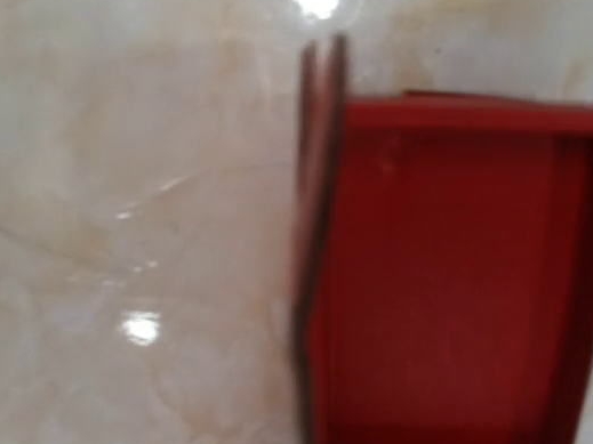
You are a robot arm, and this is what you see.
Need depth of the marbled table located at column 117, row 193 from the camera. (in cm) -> around 15.7 centimetres
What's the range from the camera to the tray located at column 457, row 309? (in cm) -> around 17.3 centimetres
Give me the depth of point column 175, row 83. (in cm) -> around 15.1 centimetres
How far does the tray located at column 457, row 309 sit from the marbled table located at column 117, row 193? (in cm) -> around 10.6 centimetres
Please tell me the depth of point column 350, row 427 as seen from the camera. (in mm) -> around 187 millimetres
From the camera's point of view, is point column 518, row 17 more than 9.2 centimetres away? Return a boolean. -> true
